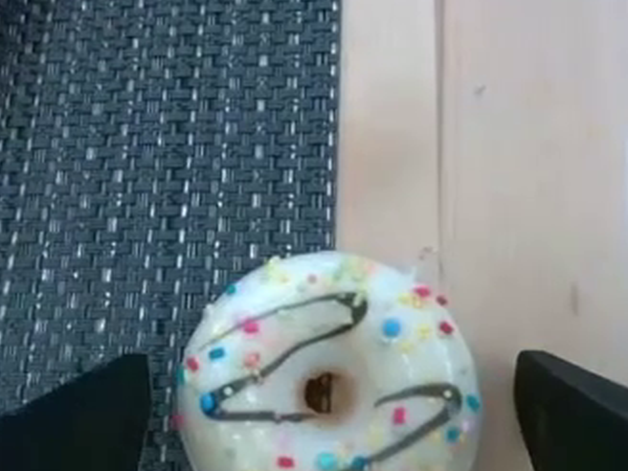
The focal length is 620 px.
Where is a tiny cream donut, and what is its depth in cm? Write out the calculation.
Location: (328, 393)
Edge pixels: (194, 470), (463, 341)
Span in the image = sqrt((463 - 194)^2 + (470 - 341)^2) = 298 px
Physical span: about 4.8 cm
Depth = focal length * physical span / span in the image = 620 * 4.8 / 298 = 10.0 cm
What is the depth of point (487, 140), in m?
0.122
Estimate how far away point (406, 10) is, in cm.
13.1
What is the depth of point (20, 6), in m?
0.143
